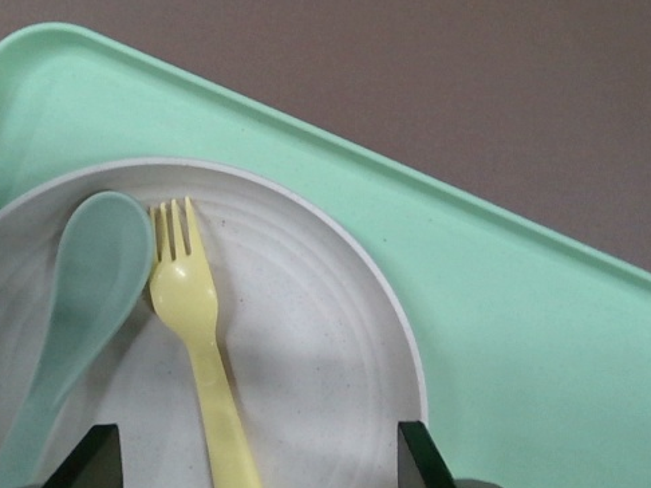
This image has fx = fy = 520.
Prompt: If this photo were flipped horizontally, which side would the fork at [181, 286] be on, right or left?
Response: Right

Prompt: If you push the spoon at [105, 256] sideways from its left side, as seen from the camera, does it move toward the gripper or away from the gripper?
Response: Toward the gripper

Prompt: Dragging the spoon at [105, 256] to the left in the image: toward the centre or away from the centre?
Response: Away from the centre

